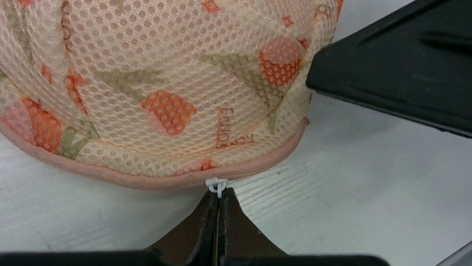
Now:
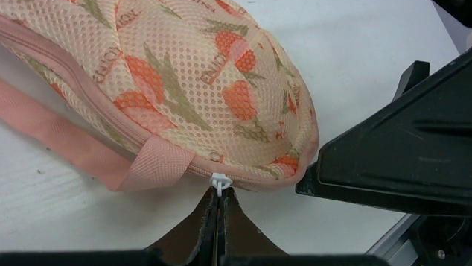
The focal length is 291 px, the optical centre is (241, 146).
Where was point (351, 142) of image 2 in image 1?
moved
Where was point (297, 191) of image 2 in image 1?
moved
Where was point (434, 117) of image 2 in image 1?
moved
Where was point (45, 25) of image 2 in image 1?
out of view
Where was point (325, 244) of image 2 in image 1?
[396, 242]
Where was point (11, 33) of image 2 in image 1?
out of view
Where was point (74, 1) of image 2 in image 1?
out of view
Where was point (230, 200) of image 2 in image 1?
on the gripper
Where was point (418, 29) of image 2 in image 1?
out of view
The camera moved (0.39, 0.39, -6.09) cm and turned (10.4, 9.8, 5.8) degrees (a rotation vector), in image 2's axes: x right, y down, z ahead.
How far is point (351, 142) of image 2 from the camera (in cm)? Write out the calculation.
Same point in image 1: it moved, so can't triangulate
Depth: about 9.8 cm
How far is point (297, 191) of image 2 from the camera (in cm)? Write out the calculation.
Same point in image 1: it moved, so can't triangulate
Depth: about 18.3 cm
